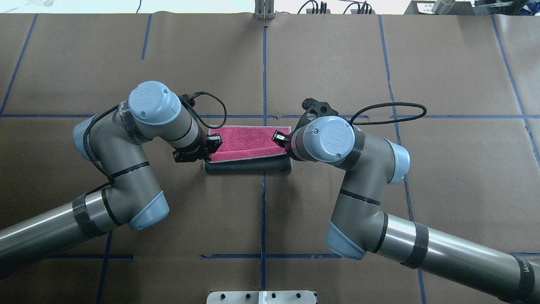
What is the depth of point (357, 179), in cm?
51.6
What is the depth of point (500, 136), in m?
0.882
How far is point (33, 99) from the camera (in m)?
0.904
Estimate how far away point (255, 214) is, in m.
0.790
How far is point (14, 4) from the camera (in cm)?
117.1
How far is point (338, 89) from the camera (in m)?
0.935
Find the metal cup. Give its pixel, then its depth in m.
(442, 7), 1.077 m
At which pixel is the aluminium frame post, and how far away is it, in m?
(264, 9), 0.991 m
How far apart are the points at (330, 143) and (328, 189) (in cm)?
36.8
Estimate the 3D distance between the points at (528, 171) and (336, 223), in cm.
69.7
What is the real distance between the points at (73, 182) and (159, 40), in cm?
51.5
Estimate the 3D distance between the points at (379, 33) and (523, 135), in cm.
54.2
